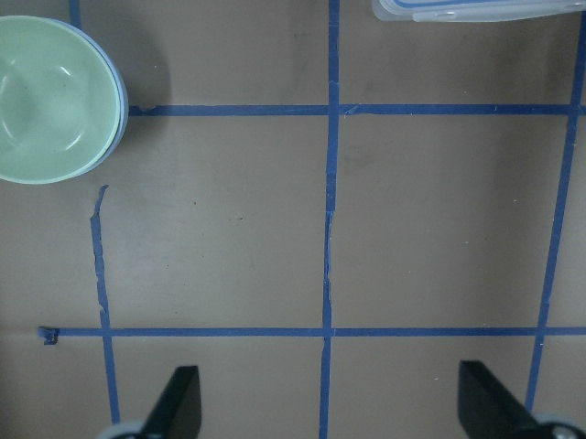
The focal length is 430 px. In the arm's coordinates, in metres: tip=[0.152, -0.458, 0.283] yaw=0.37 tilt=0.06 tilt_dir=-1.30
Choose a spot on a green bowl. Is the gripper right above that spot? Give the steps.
Green bowl: at (51, 100)
Spot straight below the gripper: (308, 228)
Error right in the picture ~ -0.242 m
Error up in the picture ~ 0.136 m
Picture right, in the arm's axes = (cos(yaw), sin(yaw)) = (cos(0.37), sin(0.37)) = (0.932, 0.362)
Picture up, in the arm's axes = (-sin(yaw), cos(yaw)) = (-0.362, 0.932)
Move = error right * picture right + error up * picture up = -0.242 * (0.932, 0.362) + 0.136 * (-0.362, 0.932) = (-0.275, 0.039) m
New position = tip + move = (0.152, -0.458) + (-0.275, 0.039) = (-0.123, -0.419) m
Distance to move = sqrt((-0.275)**2 + 0.039**2) = 0.278 m
Lined up (within 0.02 m)? 0.278 >= 0.02, so no
